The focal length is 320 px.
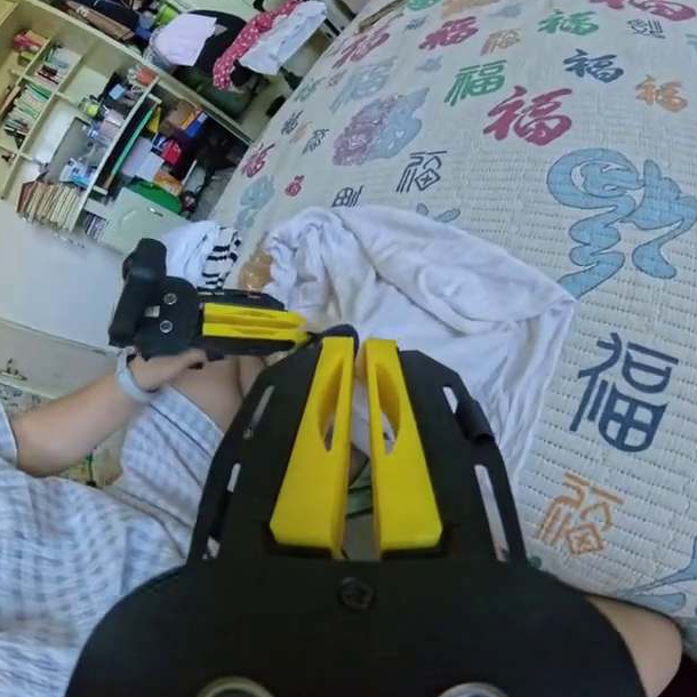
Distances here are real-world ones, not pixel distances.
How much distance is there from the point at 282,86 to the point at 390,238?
2570mm

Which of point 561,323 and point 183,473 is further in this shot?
point 183,473

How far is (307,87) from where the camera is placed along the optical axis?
29.21 inches

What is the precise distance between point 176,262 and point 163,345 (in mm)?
451

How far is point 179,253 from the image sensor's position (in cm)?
59.3

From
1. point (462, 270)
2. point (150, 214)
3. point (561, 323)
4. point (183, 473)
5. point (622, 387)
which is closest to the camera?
point (622, 387)

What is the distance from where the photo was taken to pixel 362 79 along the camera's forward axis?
0.56 meters

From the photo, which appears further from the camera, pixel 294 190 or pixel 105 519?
pixel 294 190

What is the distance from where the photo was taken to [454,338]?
0.29 m

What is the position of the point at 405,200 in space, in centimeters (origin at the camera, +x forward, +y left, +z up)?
(38.4, -7.2, 19.0)

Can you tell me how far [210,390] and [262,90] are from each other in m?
2.61

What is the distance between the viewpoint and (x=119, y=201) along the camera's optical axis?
5.715 feet

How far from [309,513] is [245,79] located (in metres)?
1.79

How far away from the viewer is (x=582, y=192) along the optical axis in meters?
0.24

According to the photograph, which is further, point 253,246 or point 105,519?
point 253,246

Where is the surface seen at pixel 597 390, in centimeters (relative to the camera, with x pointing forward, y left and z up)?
(20.9, -19.7, -3.4)

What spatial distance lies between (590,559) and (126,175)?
286.2 cm

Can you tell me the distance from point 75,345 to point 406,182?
3.11 meters

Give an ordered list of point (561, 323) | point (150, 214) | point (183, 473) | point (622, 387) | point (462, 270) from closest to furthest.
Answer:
point (622, 387) < point (561, 323) < point (462, 270) < point (183, 473) < point (150, 214)

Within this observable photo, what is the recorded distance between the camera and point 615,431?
0.19 meters

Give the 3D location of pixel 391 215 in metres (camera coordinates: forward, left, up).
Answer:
(0.370, -0.052, 0.162)

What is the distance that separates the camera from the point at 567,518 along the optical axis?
197 millimetres

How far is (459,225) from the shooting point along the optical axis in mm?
325
